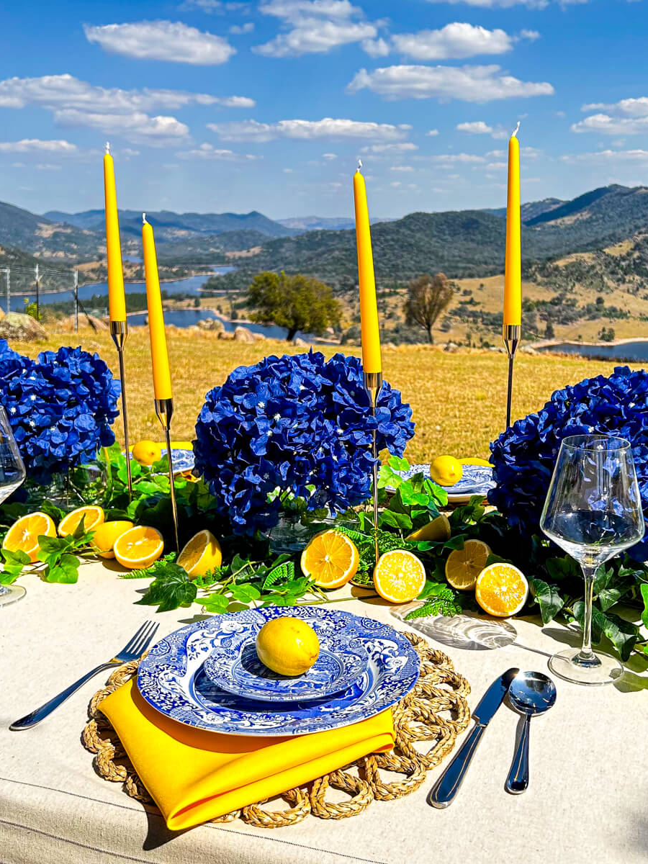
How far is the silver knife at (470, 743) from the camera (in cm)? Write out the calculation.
Edge pixels: (511, 667), (435, 808)
Real size parallel to the image plane ≈ 27.0 cm
Apparent size = √((511 - 435)² + (808 - 667)²) = 160 px
Focal length ≈ 750 px
Depth = focal length · real size / apparent size = 750 · 27.0 / 160 = 126.6 cm
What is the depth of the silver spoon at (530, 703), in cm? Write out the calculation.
Edge pixels: (528, 670), (524, 791)
Real size parallel to the image plane ≈ 23.3 cm
Apparent size = √((528 - 524)² + (791 - 670)²) = 121 px
Depth = focal length · real size / apparent size = 750 · 23.3 / 121 = 144.4 cm
